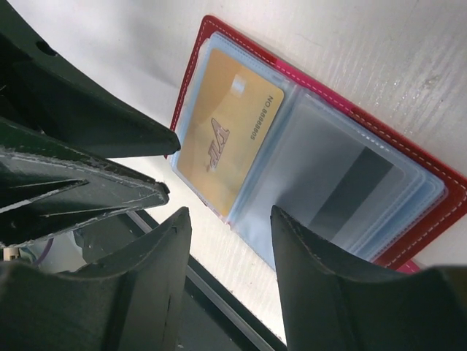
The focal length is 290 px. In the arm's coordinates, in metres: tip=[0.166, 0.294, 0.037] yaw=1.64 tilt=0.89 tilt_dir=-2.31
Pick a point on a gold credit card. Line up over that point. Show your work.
Gold credit card: pixel (237, 104)
Going straight down, the gripper lands at: (254, 202)
Gap right in the image ≈ -0.014 m
Gap up in the image ≈ 0.054 m
Image right, in the arm's axes = (cos(yaw), sin(yaw)) = (cos(1.64), sin(1.64)) = (-0.069, 0.998)
Image up, in the arm's axes = (-sin(yaw), cos(yaw)) = (-0.998, -0.069)
Move = gap right * image right + gap up * image up = -0.014 * (-0.069, 0.998) + 0.054 * (-0.998, -0.069) = (-0.053, -0.018) m
Target = tip + move = (0.166, 0.294) + (-0.053, -0.018) = (0.113, 0.276) m
Length of the move = sqrt((-0.053)^2 + (-0.018)^2) = 0.056 m
Lined up before the move (within 0.02 m)? 0.056 >= 0.02, so no
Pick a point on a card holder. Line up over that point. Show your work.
Card holder: pixel (323, 160)
Going straight down, the gripper lands at: (254, 202)
Gap right in the image ≈ 0.038 m
Gap up in the image ≈ 0.029 m
Image right, in the arm's axes = (cos(yaw), sin(yaw)) = (cos(1.64), sin(1.64)) = (-0.069, 0.998)
Image up, in the arm's axes = (-sin(yaw), cos(yaw)) = (-0.998, -0.069)
Move = gap right * image right + gap up * image up = 0.038 * (-0.069, 0.998) + 0.029 * (-0.998, -0.069) = (-0.032, 0.036) m
Target = tip + move = (0.166, 0.294) + (-0.032, 0.036) = (0.134, 0.330) m
Length of the move = sqrt((-0.032)^2 + 0.036^2) = 0.048 m
Lined up before the move (within 0.02 m)? 0.048 >= 0.02, so no
